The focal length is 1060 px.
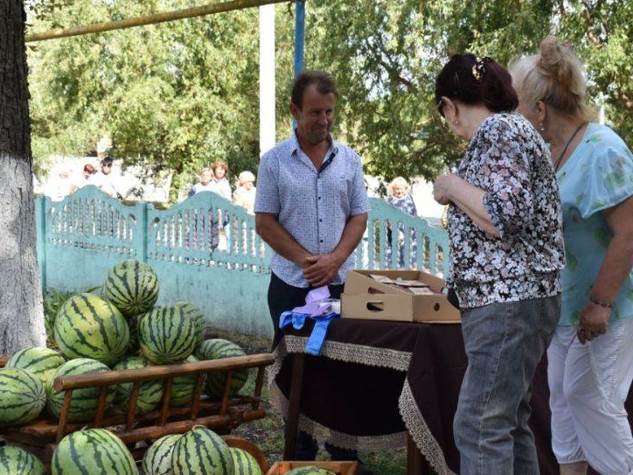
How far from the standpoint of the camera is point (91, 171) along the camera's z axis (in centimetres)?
2098

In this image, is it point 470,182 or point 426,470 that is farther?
point 426,470

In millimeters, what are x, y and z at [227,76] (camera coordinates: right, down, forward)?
(-2243, -4067, 26942)

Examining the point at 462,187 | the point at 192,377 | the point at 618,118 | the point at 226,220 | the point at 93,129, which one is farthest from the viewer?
the point at 93,129

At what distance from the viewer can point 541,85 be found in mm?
4228

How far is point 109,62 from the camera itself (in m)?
25.9

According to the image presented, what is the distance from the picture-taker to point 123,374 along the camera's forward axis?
164 inches

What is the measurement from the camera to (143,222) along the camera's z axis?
43.1 feet

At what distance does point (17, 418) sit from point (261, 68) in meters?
11.2

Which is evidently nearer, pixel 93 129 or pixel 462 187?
pixel 462 187

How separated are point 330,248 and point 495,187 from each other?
1.97 m

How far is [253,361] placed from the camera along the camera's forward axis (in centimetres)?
462

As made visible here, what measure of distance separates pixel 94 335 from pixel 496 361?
1738mm

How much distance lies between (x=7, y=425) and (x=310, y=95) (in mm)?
2163

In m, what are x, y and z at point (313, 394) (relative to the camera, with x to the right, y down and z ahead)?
(-0.02, 0.81, 5.44)

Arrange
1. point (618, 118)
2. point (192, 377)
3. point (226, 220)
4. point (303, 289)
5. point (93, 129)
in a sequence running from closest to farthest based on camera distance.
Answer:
point (192, 377), point (303, 289), point (226, 220), point (618, 118), point (93, 129)

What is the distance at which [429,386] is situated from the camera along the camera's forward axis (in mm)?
4542

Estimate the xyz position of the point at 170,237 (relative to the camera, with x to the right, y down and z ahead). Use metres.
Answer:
(-1.75, 0.00, 12.78)

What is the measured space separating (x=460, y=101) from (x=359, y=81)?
16.8 metres

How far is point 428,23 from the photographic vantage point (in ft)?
60.6

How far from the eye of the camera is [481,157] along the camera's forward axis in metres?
3.73

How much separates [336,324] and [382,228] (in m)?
4.66

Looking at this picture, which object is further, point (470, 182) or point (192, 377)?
point (192, 377)
